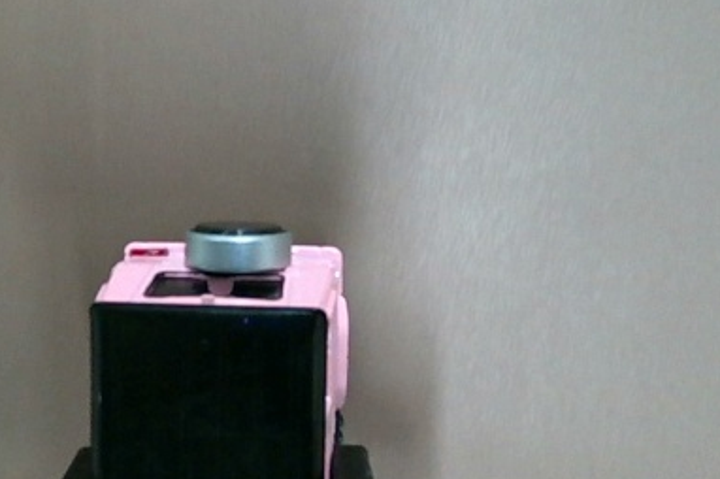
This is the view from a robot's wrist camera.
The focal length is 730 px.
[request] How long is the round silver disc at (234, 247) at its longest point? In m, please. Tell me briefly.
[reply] The real-world length of the round silver disc at (234, 247) comes to approximately 0.019 m.
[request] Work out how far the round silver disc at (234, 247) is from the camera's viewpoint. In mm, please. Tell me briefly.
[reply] Measured from the camera, the round silver disc at (234, 247) is 132 mm away.
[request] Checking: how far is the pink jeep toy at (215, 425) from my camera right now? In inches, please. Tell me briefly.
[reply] The estimated depth of the pink jeep toy at (215, 425) from the camera is 4.7 in.
